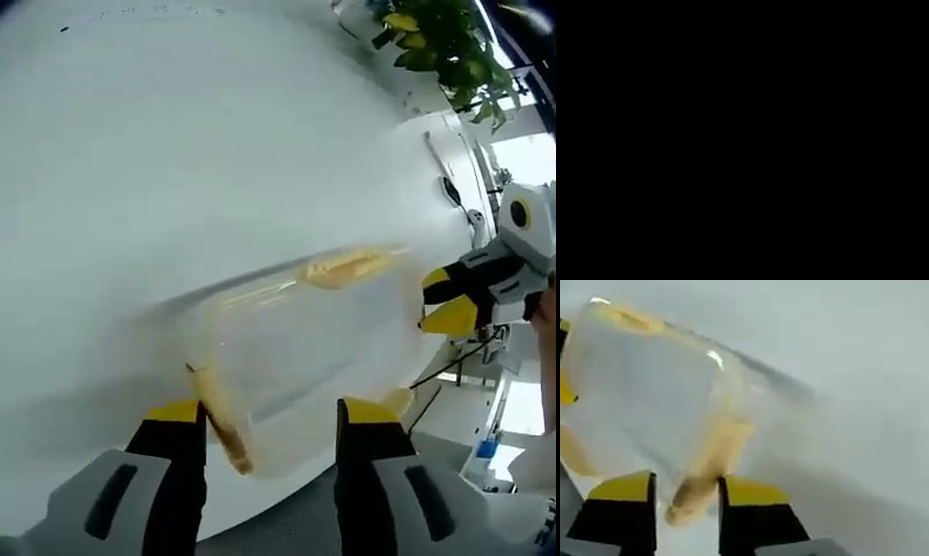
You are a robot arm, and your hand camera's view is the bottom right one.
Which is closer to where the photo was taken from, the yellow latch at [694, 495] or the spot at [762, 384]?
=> the yellow latch at [694, 495]
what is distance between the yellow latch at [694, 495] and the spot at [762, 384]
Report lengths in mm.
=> 94 millimetres
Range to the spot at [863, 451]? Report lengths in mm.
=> 153 millimetres
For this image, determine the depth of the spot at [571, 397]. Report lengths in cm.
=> 16.7 centimetres
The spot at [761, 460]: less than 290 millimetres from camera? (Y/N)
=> Y
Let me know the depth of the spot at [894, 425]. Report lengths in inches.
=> 5.7 inches
